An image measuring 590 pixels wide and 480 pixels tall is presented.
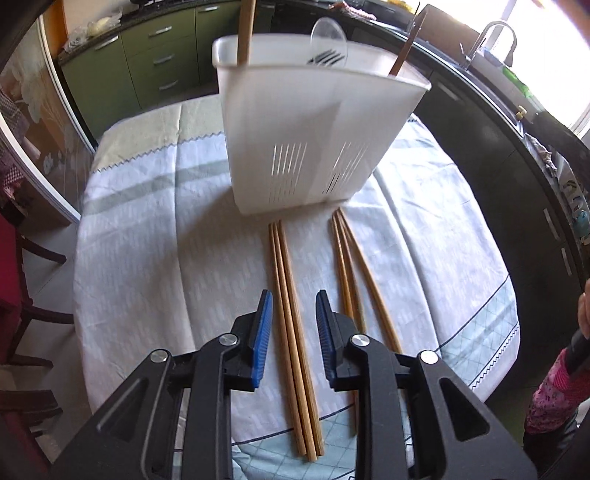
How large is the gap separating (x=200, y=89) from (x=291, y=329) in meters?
1.784

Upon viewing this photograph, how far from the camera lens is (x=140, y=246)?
0.194 metres

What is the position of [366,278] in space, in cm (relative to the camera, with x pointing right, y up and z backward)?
(7.3, -3.7, -21.6)

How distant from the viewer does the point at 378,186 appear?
0.871 ft

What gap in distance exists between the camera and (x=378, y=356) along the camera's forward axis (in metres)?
0.067

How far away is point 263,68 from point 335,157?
9.8cm

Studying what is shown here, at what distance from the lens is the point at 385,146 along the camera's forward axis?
0.167m

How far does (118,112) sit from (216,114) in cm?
142.7

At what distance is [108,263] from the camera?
0.592 feet

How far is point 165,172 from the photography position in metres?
0.232

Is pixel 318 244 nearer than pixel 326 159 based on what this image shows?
No

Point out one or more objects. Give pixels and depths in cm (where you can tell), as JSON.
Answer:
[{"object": "tablecloth", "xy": [147, 221], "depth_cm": 20.6}, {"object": "thin dark stick", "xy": [405, 48]}, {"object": "white caddy", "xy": [316, 147], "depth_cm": 15.2}, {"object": "clear plastic spoon", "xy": [328, 35]}, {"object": "dark fork", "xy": [326, 57], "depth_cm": 12.5}, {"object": "wooden handle", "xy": [246, 33]}]

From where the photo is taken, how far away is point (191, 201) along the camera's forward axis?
0.222 meters

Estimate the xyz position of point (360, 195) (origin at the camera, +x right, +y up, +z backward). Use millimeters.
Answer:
(79, 54, -254)

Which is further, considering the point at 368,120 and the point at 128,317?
the point at 128,317

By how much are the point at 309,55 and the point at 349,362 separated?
0.189m

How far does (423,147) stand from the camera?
1.064ft

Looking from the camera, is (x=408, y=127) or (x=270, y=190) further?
(x=408, y=127)
